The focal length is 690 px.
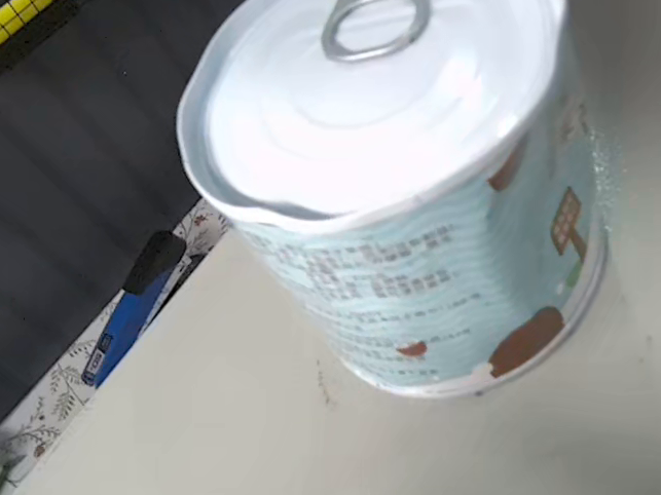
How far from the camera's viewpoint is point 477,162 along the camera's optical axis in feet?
0.350

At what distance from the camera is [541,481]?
133 millimetres

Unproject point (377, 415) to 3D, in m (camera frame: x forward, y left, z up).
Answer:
(0.157, -0.012, -0.035)

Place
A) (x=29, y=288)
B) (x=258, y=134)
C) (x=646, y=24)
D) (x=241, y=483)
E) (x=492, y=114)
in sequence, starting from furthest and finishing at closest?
(x=29, y=288) → (x=646, y=24) → (x=241, y=483) → (x=258, y=134) → (x=492, y=114)

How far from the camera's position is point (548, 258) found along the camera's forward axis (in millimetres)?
128

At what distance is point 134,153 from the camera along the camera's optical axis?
0.800 m

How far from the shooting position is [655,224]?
152 mm

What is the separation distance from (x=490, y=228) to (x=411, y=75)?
2.9cm

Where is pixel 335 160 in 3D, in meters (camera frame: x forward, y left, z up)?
(0.120, -0.002, 0.014)

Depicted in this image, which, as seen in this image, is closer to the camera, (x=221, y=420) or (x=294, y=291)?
(x=294, y=291)

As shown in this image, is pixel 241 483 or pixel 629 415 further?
pixel 241 483

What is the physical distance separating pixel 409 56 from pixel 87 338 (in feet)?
2.274

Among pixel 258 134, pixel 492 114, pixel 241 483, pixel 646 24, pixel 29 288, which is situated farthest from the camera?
pixel 29 288

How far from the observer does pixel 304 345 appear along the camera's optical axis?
17.6cm

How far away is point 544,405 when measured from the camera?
14.1cm

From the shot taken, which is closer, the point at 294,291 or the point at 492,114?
the point at 492,114

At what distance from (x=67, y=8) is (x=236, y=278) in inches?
16.70

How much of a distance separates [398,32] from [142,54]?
0.688 metres

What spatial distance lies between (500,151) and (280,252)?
4.2 cm

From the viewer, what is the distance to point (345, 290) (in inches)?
4.92

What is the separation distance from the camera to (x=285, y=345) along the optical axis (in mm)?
179

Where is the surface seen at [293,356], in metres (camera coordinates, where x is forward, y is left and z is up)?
(0.176, 0.008, -0.025)

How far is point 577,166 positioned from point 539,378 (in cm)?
4.5
